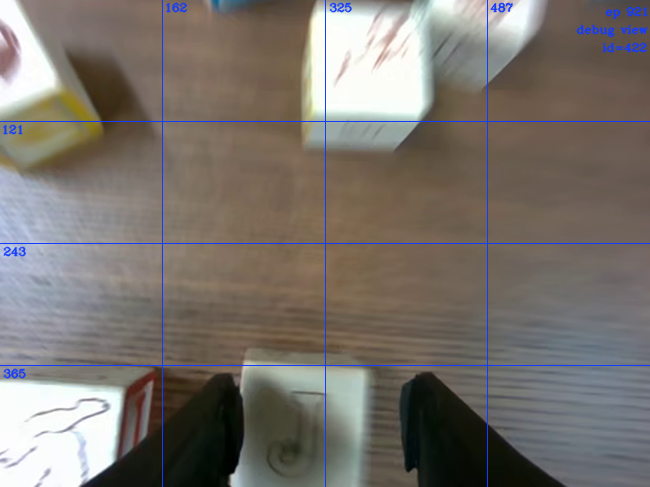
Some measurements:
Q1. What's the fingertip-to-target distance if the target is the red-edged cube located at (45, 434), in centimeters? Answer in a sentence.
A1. The gap between the jaw tips and the red-edged cube located at (45, 434) is about 6.2 centimetres.

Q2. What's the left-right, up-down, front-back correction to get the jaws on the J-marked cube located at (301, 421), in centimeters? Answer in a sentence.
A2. My fingers reach the J-marked cube located at (301, 421) once I move 0.5 centimetres to the left, 1.2 centimetres down and 0.4 centimetres forward.

